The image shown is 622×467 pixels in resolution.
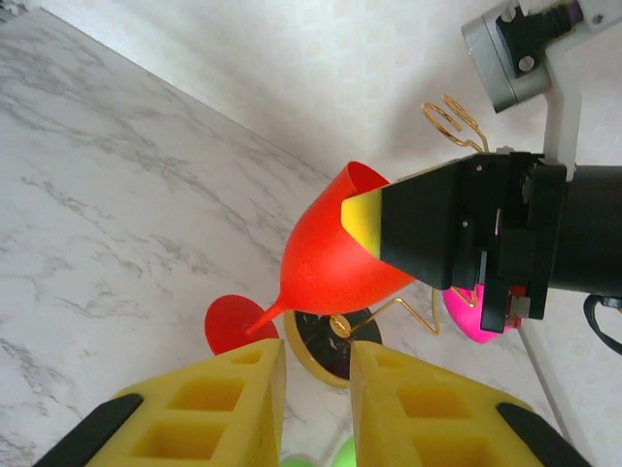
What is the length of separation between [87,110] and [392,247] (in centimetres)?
50.2

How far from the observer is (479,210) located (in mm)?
162

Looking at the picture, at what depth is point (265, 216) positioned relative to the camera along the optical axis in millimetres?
595

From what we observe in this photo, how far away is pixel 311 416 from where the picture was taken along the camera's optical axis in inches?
16.87

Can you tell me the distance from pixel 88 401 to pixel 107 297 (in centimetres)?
9.9

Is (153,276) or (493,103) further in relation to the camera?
(153,276)

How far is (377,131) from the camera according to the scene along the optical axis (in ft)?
2.36

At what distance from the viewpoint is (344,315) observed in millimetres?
528

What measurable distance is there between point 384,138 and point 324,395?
481 mm

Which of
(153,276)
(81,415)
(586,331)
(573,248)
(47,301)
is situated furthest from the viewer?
(586,331)

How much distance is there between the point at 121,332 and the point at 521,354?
803 millimetres

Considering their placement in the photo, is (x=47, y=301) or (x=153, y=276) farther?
(x=153, y=276)

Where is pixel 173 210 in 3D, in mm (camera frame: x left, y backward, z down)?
(176, -492, -27)

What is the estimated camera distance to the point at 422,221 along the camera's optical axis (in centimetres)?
17.4

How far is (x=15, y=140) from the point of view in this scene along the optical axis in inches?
16.52

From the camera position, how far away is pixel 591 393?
0.77 meters

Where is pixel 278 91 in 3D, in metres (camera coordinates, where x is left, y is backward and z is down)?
(0.055, -0.667, -0.246)
